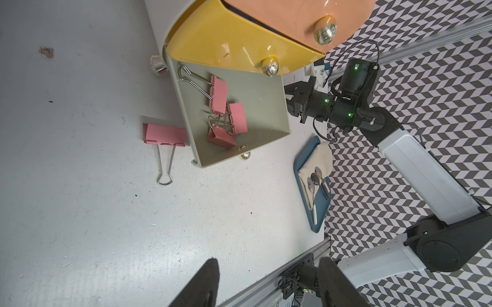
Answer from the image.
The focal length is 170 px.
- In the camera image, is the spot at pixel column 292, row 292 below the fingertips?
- Yes.
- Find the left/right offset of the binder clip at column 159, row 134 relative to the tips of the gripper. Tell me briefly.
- Just about 13.9 centimeters left.
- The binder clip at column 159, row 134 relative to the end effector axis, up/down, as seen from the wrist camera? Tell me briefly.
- 1.4 centimeters up in the tool frame.
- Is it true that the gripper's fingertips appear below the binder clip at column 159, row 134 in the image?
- Yes.
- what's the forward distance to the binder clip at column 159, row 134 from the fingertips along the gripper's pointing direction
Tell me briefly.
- Approx. 16.9 centimeters.
